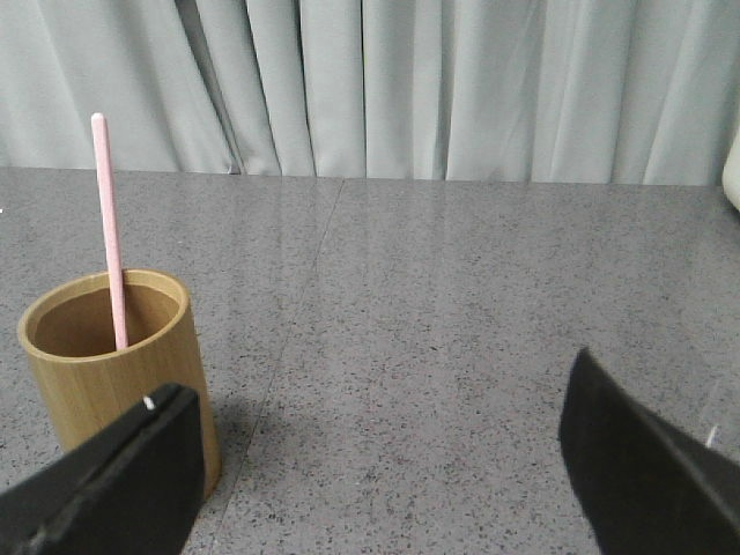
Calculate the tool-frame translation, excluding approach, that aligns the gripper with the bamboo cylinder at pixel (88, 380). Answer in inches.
To center the bamboo cylinder at pixel (88, 380) on the tool axis, the gripper moves 5.3in left and 2.9in down.
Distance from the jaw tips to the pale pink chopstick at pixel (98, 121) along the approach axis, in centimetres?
The forward offset of the pale pink chopstick at pixel (98, 121) from the gripper's fingertips along the tool axis is 22.8cm.
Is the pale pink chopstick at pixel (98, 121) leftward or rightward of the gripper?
Measured against the claw, the pale pink chopstick at pixel (98, 121) lies left.
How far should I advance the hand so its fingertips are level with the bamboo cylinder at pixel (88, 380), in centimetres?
For the fingertips to be even with the bamboo cylinder at pixel (88, 380), the arm must advance 13.3cm.
